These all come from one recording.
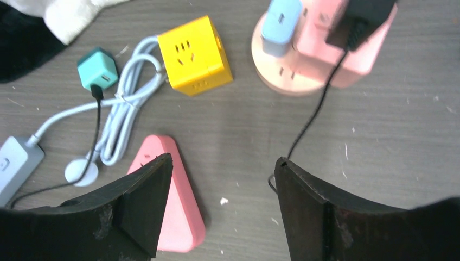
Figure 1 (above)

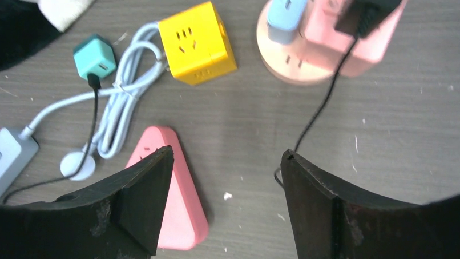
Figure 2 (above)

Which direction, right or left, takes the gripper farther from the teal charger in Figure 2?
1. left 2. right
2
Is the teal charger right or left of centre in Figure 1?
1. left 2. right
1
